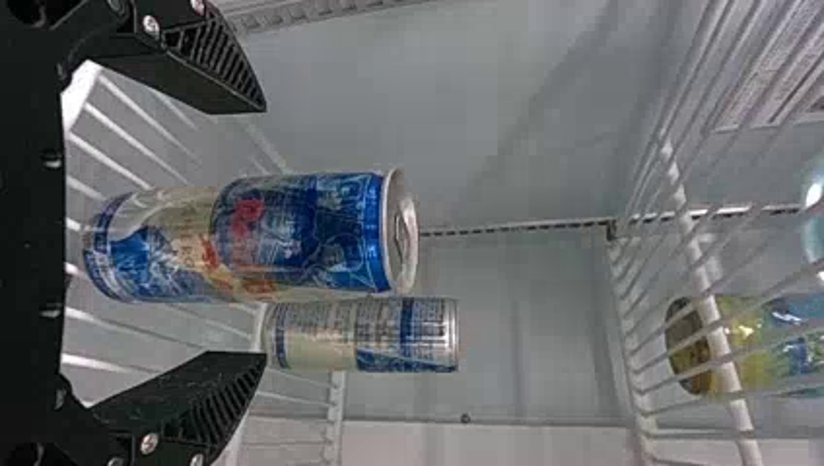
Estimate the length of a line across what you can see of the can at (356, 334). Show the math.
Actual size ≈ 13.2 cm
Opposite edges: (263, 334), (457, 334)
Apparent size = 457 - 263 = 194 px
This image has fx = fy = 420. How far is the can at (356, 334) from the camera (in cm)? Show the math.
Depth = focal length · actual size / apparent size = 420 · 13.2 / 194 = 28.6 cm
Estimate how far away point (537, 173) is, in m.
0.356
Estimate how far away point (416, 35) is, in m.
0.236
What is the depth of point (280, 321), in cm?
28.8
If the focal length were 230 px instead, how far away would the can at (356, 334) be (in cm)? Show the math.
Depth = focal length · actual size / apparent size = 230 · 13.2 / 194 = 15.6 cm
